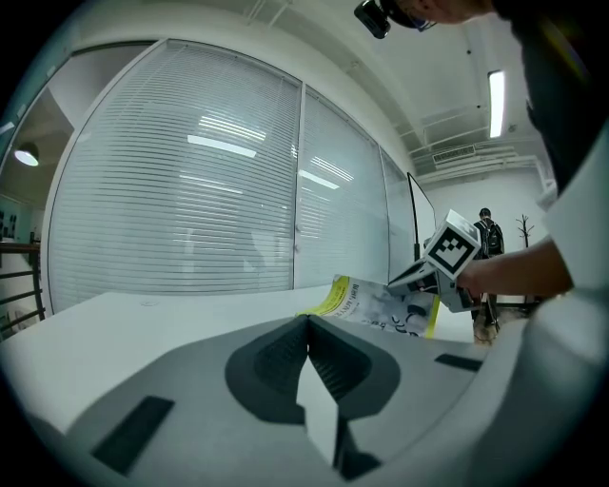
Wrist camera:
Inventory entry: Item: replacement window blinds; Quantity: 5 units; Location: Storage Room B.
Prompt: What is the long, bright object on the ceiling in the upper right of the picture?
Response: It is a ceiling light.

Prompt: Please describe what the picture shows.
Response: A fisheye view past a gripper shows a person using a hand-held device with a square marker near a yellow and grey printed package on a white table, with a glass partition and blinds behind it.

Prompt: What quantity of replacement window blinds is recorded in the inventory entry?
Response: The recorded quantity is 5 units.

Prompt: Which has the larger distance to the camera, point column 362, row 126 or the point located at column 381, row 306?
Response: Point column 362, row 126 is deeper.

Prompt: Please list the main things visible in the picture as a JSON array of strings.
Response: ["gripper jaws", "white table", "yellow and grey printed package", "hand-held device with a black-and-white square marker", "person's arm", "glass partition with blinds", "ceiling light", "person in dark clothing in the background", "coat rack"]

